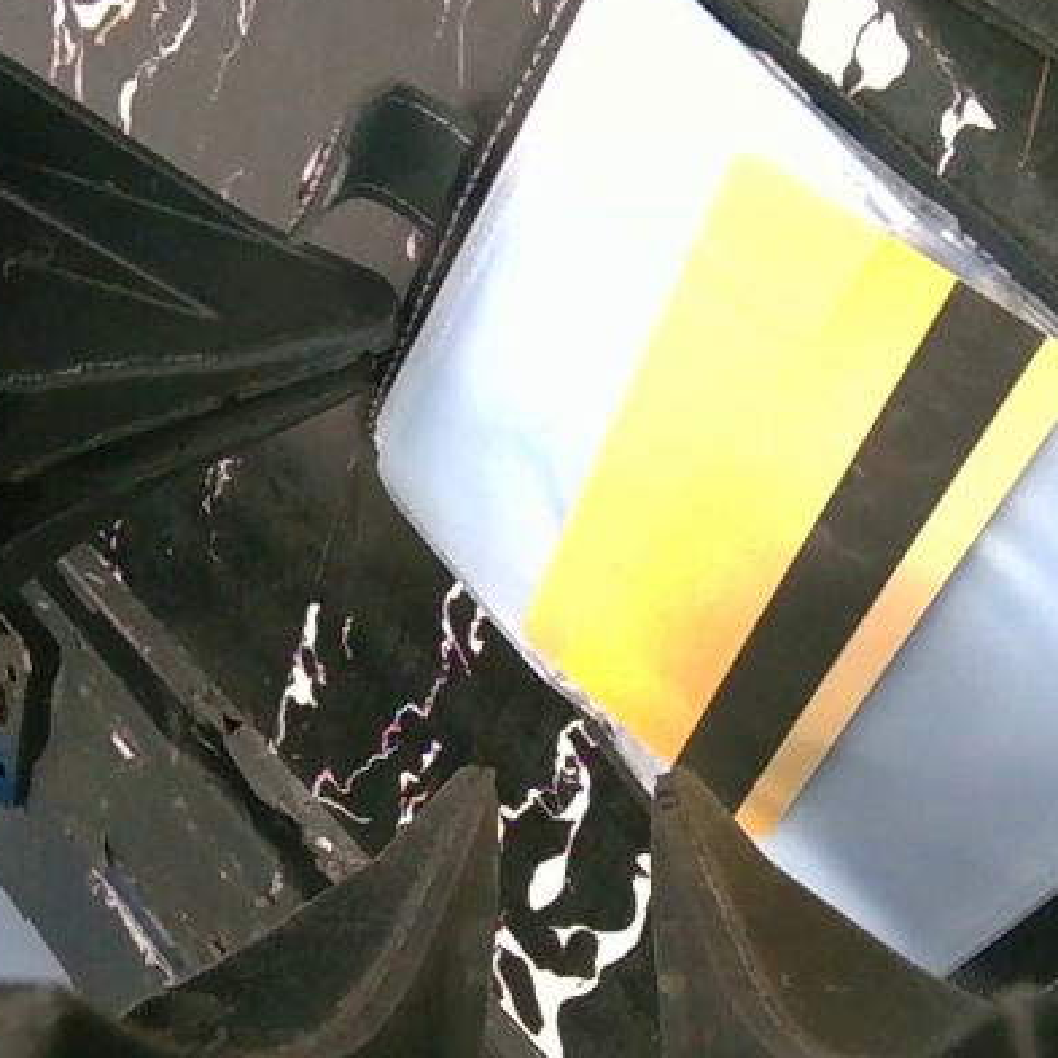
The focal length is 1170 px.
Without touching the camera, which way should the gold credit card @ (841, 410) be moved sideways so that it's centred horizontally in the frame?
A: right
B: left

B

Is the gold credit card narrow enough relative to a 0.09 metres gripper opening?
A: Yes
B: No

A

